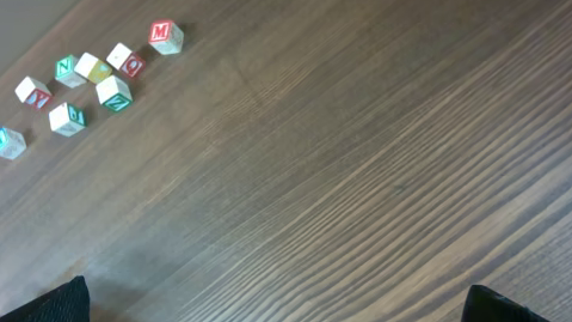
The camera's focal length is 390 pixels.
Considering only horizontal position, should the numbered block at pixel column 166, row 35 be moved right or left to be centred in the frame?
right

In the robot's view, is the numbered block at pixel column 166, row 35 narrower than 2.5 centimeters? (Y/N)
N

